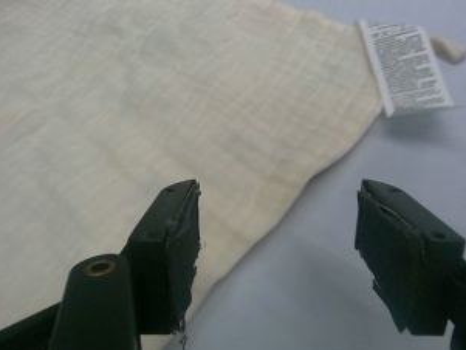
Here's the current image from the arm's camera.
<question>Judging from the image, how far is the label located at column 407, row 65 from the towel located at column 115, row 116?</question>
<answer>around 16.1 centimeters</answer>
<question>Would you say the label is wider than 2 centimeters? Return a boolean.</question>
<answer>true</answer>
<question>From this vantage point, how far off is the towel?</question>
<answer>around 18.2 centimeters</answer>
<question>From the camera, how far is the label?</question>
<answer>around 18.2 centimeters</answer>
